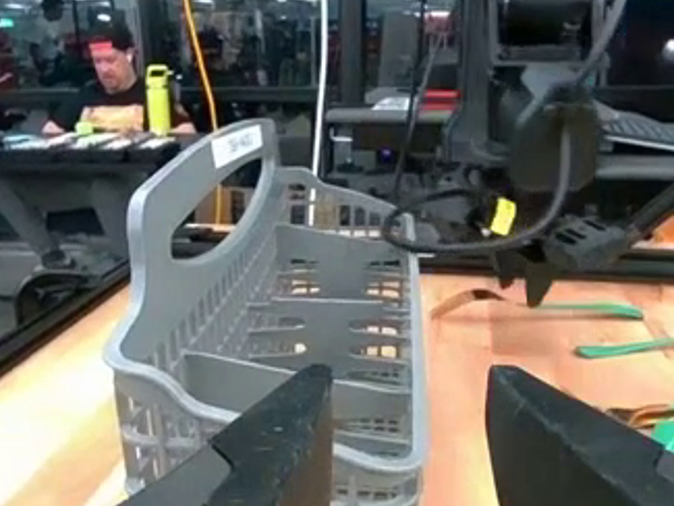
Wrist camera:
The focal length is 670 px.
which of the spot at pixel (654, 17) and the spot at pixel (343, 345) does the camera see from farther away
the spot at pixel (654, 17)

How far does the spot at pixel (463, 463) lie from the point of view of this shot? Answer in inches. No need to be exact.
16 inches

Depth estimate for the spot at pixel (256, 349), please. Answer in inches. No need to be exact.
14 inches

Looking at this photo, what's the depth of the spot at pixel (660, 285)? Answer in inches. No need to be exact.
28 inches

What depth does the camera see the spot at pixel (349, 30) at? Answer in inches. No need to be exact.
42 inches

From the camera, how far is the spot at pixel (48, 303)? Answer in inches. No need to be exact.
26 inches

Tell me the distance between the spot at pixel (349, 30) and the spot at pixel (660, 285). Answer in inches. No need to be exact.
24 inches

How far off is the spot at pixel (48, 303) from the spot at pixel (463, 463)? Answer in inches. No need to be exact.
18 inches

